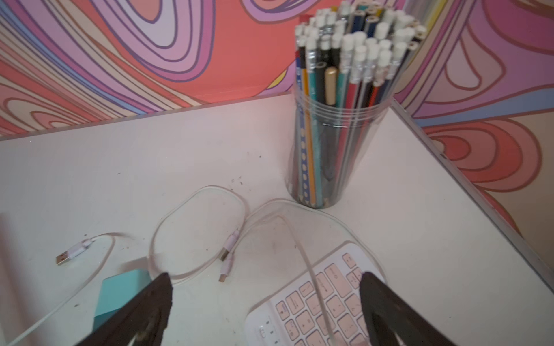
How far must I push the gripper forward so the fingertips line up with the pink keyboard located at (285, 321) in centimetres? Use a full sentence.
The remaining forward travel before the fingers are even with the pink keyboard is 4.8 centimetres.
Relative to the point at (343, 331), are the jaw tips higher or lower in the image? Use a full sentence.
The jaw tips are higher in the image.
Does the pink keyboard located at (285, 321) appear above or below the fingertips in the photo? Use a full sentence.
The pink keyboard located at (285, 321) appears below the fingertips in the photo.
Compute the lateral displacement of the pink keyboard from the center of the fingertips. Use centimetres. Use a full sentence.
The lateral offset of the pink keyboard from the gripper fingertips is 1.7 centimetres right.
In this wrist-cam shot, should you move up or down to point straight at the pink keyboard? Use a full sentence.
In the camera picture, the jaws need to travel toward the pink keyboard by going down.
